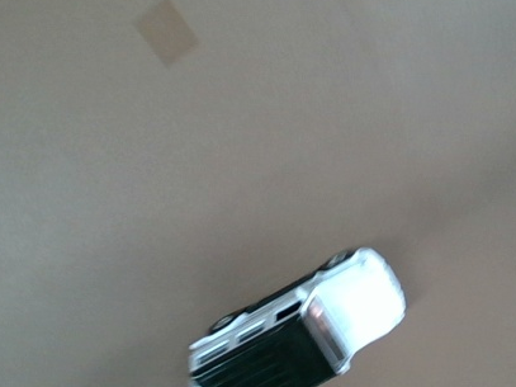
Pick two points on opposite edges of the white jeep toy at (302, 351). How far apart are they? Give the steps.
Physical span ≈ 5.9 cm
Edge pixels: (272, 296), (320, 384)
Apparent span = sqrt((320 - 272)^2 + (384 - 296)^2) = 100 px
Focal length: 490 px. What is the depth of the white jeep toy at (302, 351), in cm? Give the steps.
Depth = focal length * physical span / apparent span = 490 * 5.9 / 100 = 28.9 cm
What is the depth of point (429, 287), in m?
0.311
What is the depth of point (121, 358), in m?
0.315
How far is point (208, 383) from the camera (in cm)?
27.1
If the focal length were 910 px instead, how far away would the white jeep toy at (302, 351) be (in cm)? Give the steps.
Depth = focal length * physical span / apparent span = 910 * 5.9 / 100 = 53.7 cm
